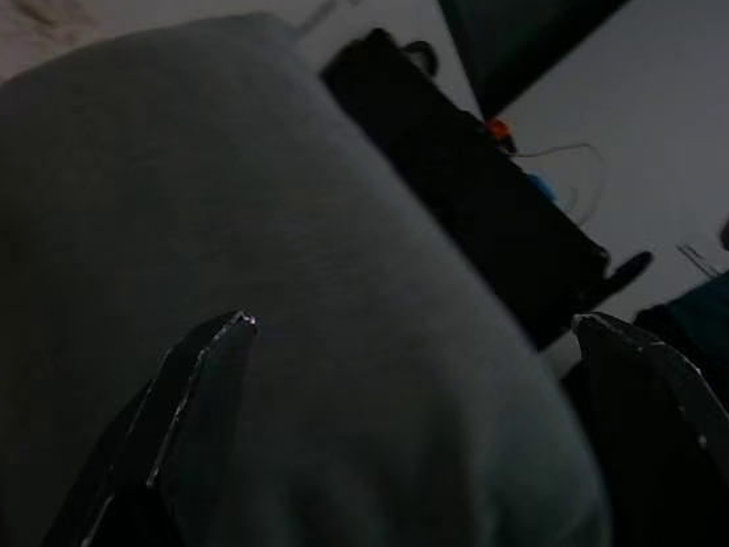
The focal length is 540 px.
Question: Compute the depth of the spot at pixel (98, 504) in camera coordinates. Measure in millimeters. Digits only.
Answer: 65

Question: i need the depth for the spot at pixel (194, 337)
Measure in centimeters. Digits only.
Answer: 9.1

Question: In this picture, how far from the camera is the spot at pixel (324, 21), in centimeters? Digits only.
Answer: 91.2

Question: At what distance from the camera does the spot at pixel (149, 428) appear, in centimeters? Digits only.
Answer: 7.4

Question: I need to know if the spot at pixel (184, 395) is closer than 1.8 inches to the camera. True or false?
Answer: false

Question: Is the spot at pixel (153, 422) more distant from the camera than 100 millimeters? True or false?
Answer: false

